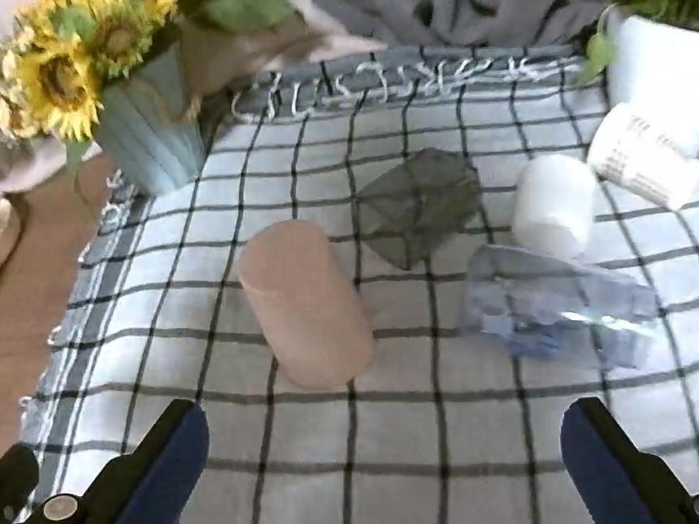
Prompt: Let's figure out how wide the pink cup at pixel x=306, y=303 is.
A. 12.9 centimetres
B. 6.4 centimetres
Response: B

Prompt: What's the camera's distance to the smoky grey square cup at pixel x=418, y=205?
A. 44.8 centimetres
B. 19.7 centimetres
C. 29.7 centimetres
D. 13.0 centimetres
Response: A

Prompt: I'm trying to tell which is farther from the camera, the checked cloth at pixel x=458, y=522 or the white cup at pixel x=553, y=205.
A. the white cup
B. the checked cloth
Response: A

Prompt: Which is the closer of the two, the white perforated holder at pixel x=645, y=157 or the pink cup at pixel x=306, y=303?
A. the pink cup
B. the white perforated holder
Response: A

